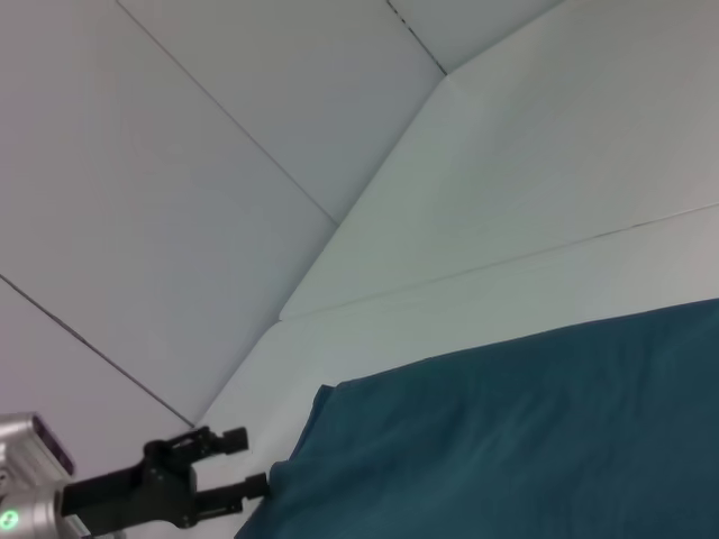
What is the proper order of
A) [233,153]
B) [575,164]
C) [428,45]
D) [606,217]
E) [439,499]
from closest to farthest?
[439,499] → [606,217] → [575,164] → [233,153] → [428,45]

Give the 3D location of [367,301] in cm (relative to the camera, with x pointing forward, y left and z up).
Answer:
(78.1, -0.2, -3.3)

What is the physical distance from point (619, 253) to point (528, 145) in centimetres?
29.8

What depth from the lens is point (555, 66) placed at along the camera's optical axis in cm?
88.6

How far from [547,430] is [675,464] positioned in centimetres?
8.7

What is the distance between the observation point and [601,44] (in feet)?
2.701

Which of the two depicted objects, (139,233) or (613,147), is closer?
(613,147)

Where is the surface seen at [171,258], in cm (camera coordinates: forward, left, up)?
(95.2, 27.2, 1.9)

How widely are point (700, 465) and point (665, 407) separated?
4.4 cm

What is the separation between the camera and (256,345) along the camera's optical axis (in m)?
0.971

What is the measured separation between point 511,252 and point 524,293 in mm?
73

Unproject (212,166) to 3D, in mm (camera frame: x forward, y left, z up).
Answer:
(1014, 228, 158)

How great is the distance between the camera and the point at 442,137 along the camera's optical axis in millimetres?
1032

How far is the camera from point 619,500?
1.121ft

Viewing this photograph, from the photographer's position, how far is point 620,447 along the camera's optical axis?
1.197ft

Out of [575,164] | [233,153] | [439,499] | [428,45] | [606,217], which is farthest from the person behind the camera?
[428,45]

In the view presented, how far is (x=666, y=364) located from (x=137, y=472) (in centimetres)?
38.6

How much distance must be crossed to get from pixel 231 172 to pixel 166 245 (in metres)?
0.156

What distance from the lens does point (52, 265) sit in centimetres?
87.0

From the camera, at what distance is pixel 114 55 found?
3.167 feet

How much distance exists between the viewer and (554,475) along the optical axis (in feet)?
1.254

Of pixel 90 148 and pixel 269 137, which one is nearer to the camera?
pixel 90 148
